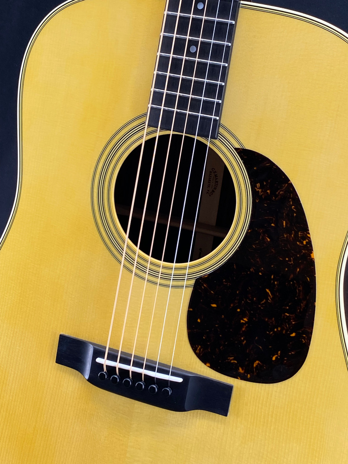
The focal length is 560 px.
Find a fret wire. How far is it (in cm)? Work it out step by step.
Position in the image: (194, 59)
Endpoints: (159, 53), (227, 65)
Size in pixels = sqrt((227 - 159)^2 + (65 - 53)^2) = 69 px
Real size: about 5.4 cm
Distance from the camera = focal length * real size / size in pixels = 560 * 5.4 / 69 = 43.8 cm
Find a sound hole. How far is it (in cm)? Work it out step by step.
Position in the image: (208, 205)
Endpoints: (146, 141), (206, 254)
Size in pixels = sqrt((206 - 146)^2 + (254 - 141)^2) = 128 px
Real size: about 11.7 cm
Distance from the camera = focal length * real size / size in pixels = 560 * 11.7 / 128 = 51.2 cm
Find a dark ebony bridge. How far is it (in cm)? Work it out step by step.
Position in the image: (152, 384)
Endpoints: (57, 352), (228, 405)
Size in pixels = sqrt((228 - 57)^2 + (405 - 352)^2) = 179 px
Real size: about 14.3 cm
Distance from the camera = focal length * real size / size in pixels = 560 * 14.3 / 179 = 44.7 cm
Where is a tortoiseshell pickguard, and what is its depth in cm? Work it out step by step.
Position in the image: (260, 288)
Endpoints: (243, 379), (280, 169)
Size in pixels = sqrt((280 - 243)^2 + (379 - 169)^2) = 213 px
Real size: about 16.9 cm
Distance from the camera = focal length * real size / size in pixels = 560 * 16.9 / 213 = 44.4 cm
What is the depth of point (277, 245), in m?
0.44
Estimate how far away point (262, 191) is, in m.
0.44
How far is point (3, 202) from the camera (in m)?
0.55
